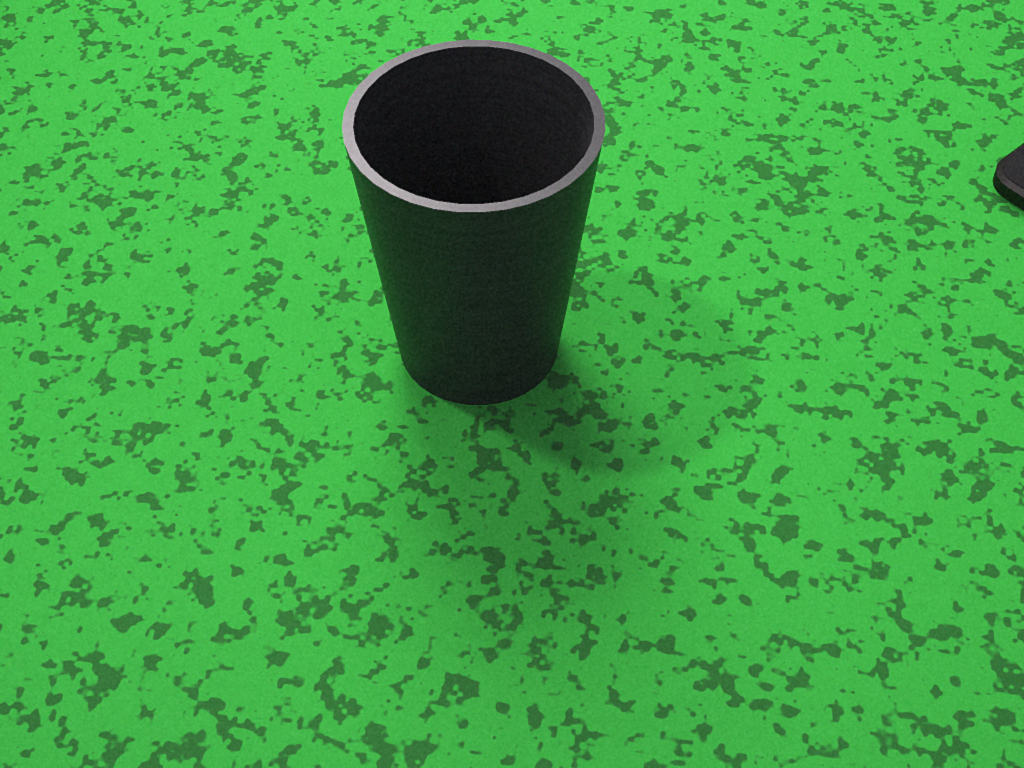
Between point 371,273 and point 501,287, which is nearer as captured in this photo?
point 501,287

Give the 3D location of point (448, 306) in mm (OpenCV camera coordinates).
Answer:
(-18, -22, 430)

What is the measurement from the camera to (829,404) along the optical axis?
47.1 cm

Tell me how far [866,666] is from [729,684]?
3.7 centimetres

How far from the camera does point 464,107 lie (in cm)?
45.2

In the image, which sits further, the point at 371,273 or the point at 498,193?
the point at 371,273

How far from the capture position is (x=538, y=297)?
434 mm

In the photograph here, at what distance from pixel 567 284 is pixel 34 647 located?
0.583ft

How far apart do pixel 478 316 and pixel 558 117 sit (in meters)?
0.062

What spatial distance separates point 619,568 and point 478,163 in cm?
12.9

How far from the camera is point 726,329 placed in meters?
0.491

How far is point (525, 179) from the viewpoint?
1.524ft

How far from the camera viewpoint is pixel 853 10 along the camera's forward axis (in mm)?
598

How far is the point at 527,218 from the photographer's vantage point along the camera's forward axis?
401 millimetres

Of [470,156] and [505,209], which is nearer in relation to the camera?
[505,209]

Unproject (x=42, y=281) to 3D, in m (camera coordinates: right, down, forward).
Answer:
(-0.153, -0.033, 0.504)

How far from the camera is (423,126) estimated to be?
45.1cm
